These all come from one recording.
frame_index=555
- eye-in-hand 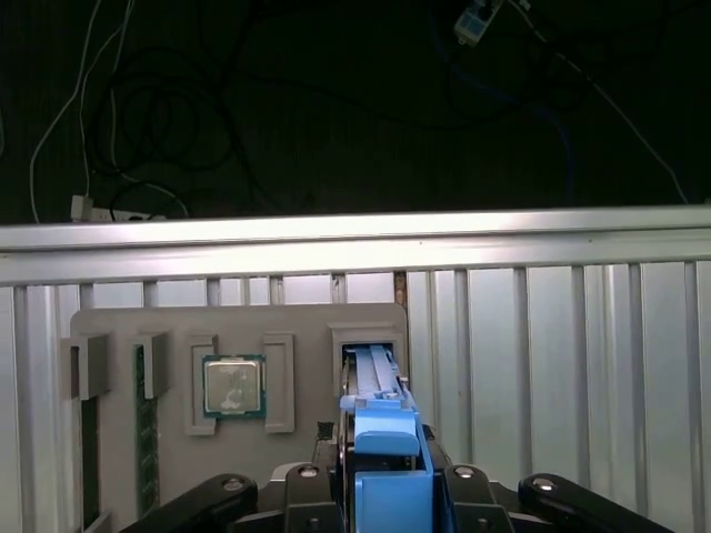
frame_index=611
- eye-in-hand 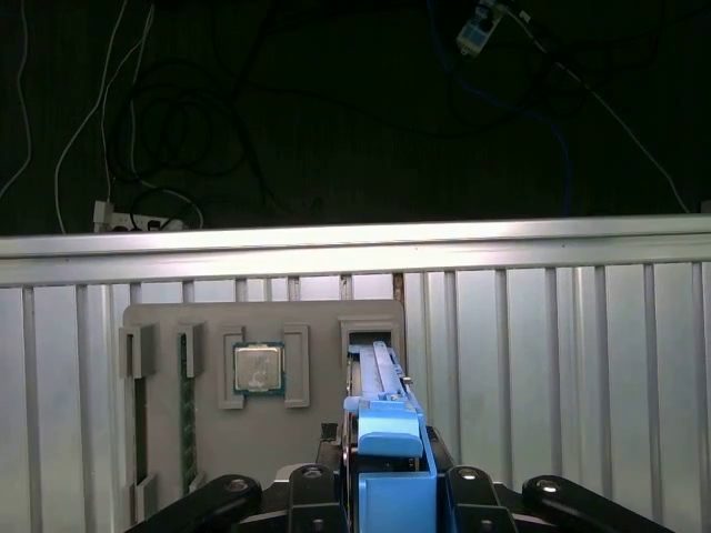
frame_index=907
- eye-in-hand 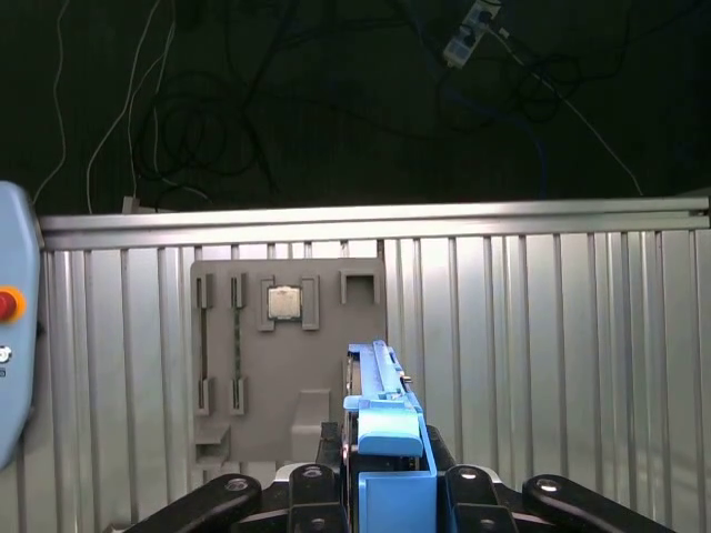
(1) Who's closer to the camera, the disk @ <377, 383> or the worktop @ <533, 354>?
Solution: The disk
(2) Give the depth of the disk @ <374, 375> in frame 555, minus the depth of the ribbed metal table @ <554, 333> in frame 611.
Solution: -15 centimetres
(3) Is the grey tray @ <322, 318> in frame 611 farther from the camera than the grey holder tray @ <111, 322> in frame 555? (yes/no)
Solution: Yes
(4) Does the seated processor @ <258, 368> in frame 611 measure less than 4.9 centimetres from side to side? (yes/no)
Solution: Yes
